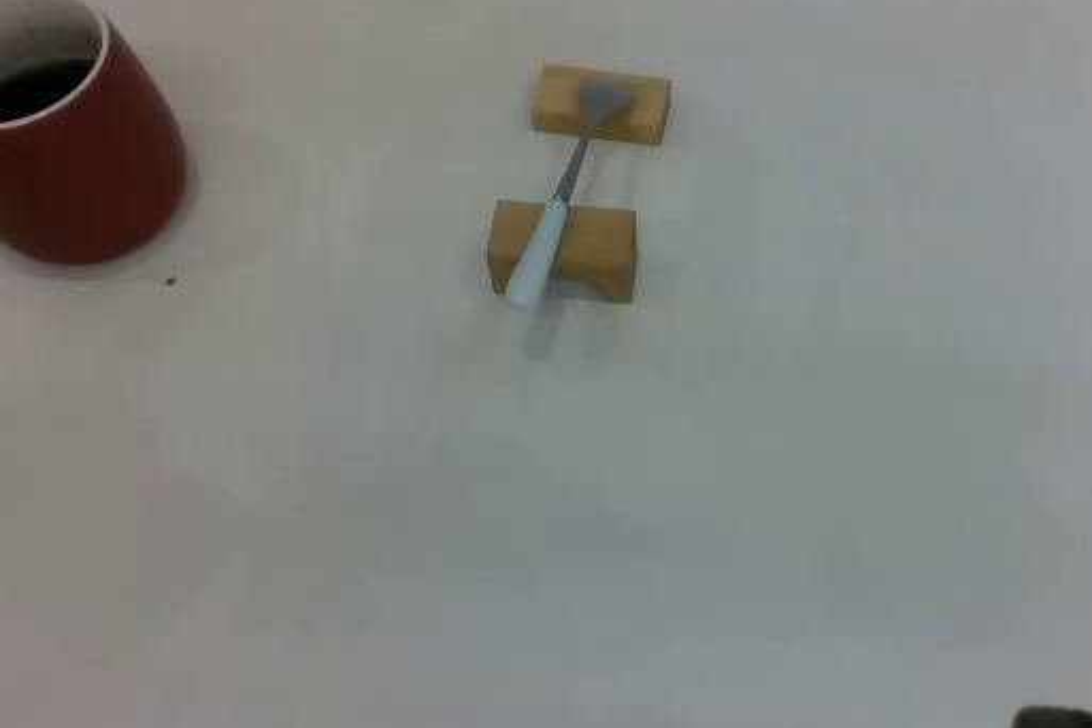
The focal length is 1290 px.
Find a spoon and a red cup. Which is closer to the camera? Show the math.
Spoon: pixel (603, 101), depth ≈ 57.8 cm
Red cup: pixel (92, 160), depth ≈ 51.1 cm
Depths: 51.1 < 57.8
Answer: red cup
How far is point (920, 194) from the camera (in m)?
0.579
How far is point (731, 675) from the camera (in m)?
0.472
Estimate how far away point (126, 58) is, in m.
0.513
